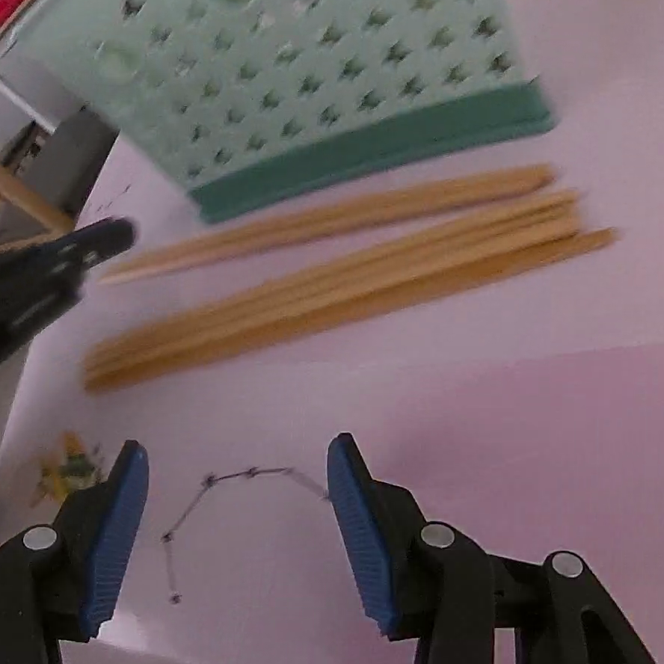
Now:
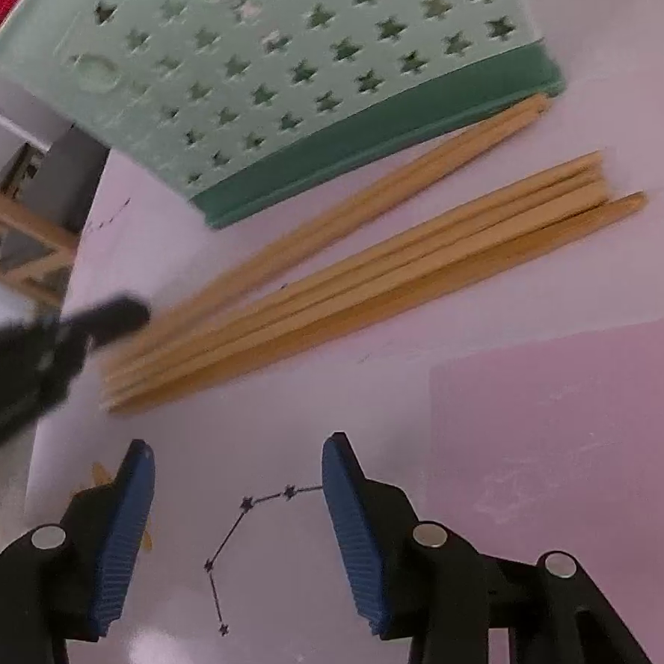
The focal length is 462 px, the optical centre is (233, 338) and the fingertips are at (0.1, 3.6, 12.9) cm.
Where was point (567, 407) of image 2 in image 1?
[518, 419]
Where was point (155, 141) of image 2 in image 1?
[162, 133]
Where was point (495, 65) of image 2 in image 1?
[488, 98]
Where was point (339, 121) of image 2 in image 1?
[336, 134]
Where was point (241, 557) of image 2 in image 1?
[201, 532]
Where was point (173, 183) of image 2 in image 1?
[174, 175]
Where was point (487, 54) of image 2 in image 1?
[482, 87]
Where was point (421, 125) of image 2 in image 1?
[412, 146]
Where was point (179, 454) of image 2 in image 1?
[152, 432]
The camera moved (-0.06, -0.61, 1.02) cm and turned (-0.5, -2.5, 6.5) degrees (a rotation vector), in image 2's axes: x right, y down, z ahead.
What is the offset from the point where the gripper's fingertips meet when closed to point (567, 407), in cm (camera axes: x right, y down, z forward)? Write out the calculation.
Same point in image 1: (518, 419)
Lens distortion: too large to triangulate
Depth by eye ≈ 9.5 cm
Right of the camera ≈ 8.6 cm
Down from the camera ≈ 1.8 cm
Offset = (right, down, depth) - fingertips = (8.6, 1.8, 9.5) - (0.1, 3.6, 12.9) = (8.5, -1.8, -3.4) cm
Between the fingers? no
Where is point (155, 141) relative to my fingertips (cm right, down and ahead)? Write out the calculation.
Same point in image 1: (162, 133)
Lens distortion: too large to triangulate
Depth by eye ≈ 18.5 cm
Right of the camera ≈ -3.4 cm
Down from the camera ≈ -8.5 cm
Offset = (right, down, depth) - fingertips = (-3.4, -8.5, 18.5) - (0.1, 3.6, 12.9) = (-3.5, -12.1, 5.6) cm
Between the fingers? no
